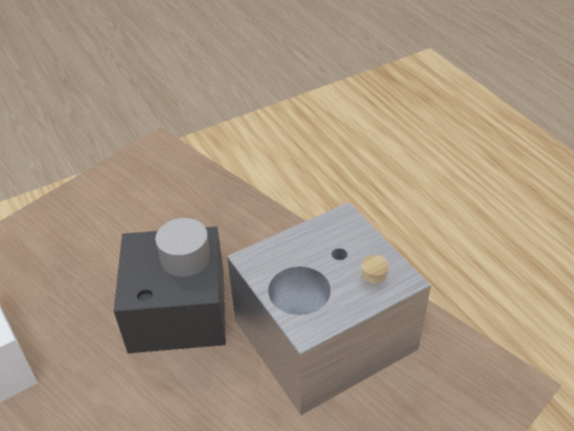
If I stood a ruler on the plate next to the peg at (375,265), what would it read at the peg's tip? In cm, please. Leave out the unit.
0.7
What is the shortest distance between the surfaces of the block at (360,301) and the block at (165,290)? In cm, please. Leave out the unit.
0.7
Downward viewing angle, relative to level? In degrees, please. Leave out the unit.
44
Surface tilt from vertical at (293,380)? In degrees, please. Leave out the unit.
0
